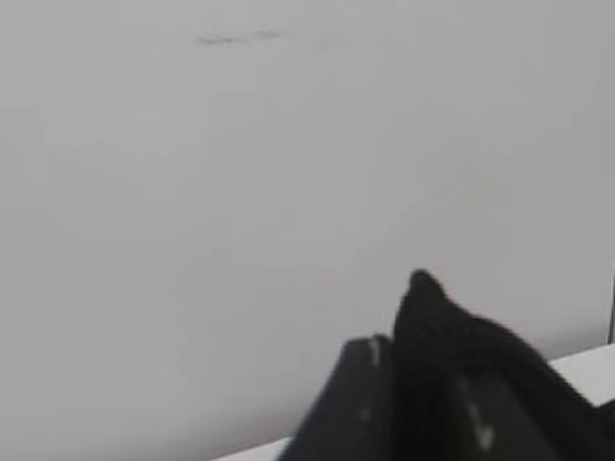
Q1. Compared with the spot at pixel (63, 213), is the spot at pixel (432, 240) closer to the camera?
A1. no

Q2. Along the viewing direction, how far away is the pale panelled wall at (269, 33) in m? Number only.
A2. 0.419

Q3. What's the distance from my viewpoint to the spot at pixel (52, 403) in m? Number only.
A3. 0.462

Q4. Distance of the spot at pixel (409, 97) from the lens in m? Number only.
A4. 0.460

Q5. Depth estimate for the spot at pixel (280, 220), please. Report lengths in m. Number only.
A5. 0.465

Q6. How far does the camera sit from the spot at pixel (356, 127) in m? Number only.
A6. 0.457

